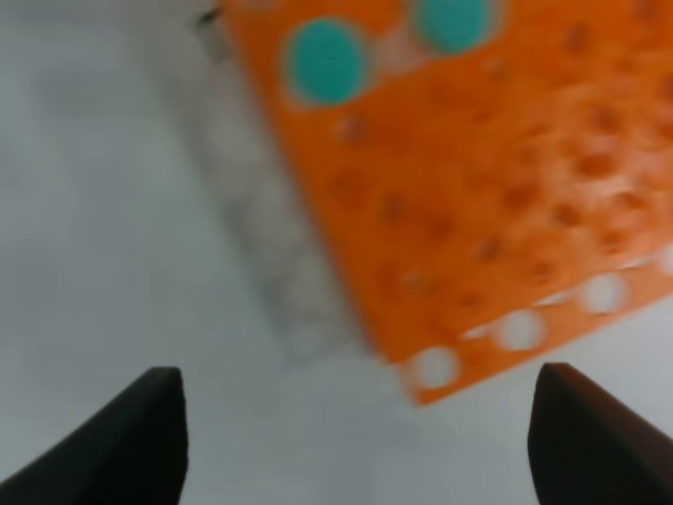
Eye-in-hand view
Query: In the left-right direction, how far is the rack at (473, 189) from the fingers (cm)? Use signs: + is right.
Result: 4.8
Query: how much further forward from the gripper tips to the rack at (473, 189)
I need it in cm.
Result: 13.3
